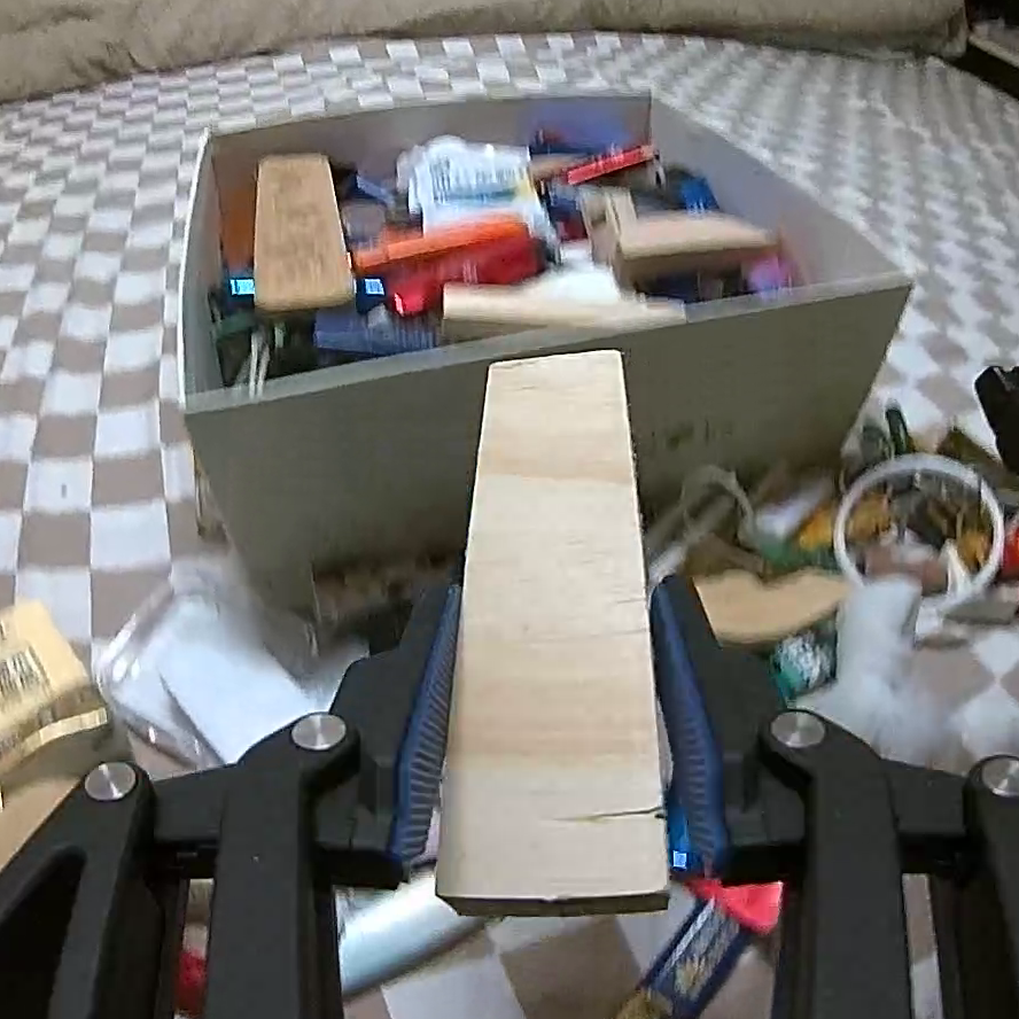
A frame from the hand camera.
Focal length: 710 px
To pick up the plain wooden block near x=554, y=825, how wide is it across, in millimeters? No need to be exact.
30 millimeters
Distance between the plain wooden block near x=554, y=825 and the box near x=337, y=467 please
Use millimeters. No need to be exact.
161 millimeters
